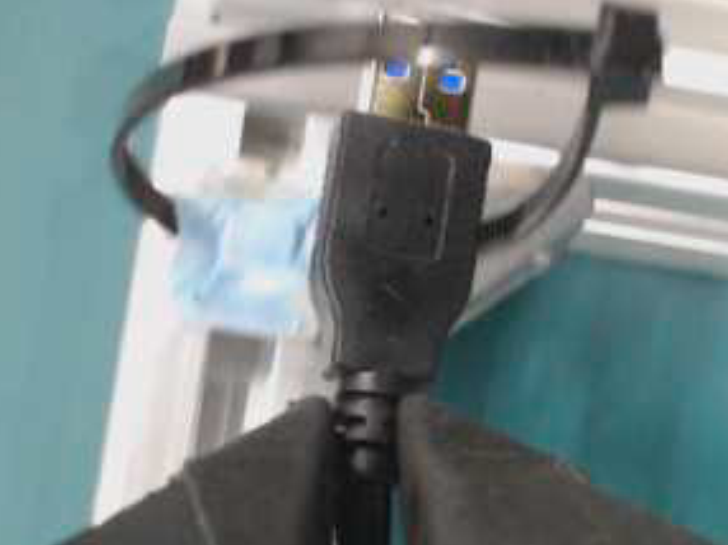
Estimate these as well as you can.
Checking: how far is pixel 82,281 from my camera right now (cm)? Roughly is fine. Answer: approximately 23 cm
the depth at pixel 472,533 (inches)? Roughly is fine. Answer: approximately 4 in
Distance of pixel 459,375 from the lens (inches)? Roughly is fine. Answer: approximately 9 in
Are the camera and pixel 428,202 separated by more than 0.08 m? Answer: yes
